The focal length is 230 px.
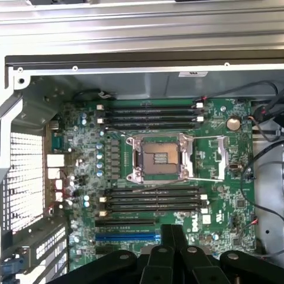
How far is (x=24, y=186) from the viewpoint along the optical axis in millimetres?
279

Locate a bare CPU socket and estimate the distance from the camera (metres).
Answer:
(157, 157), 0.356 metres

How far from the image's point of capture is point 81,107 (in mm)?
368

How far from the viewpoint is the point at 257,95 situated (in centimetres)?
32.6

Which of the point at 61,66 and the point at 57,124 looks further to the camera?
the point at 57,124

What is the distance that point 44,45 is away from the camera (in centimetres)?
39.4

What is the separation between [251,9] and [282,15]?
0.05 m

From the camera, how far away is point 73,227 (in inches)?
14.16

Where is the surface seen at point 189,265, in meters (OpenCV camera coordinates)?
(0.019, 0.049, 0.090)

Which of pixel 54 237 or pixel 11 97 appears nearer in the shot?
pixel 11 97

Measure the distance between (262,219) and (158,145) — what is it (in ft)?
0.67

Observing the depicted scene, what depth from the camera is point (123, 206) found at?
0.35m

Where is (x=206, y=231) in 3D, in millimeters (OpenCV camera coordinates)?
(98, 137, 348)

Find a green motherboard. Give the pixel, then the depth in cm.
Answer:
[220, 208], 34.8 cm

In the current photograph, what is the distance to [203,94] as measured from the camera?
13.10 inches

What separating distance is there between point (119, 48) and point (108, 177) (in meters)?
0.21

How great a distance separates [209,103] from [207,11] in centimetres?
15.5

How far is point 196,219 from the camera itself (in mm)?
349

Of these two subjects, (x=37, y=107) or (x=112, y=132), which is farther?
(x=112, y=132)
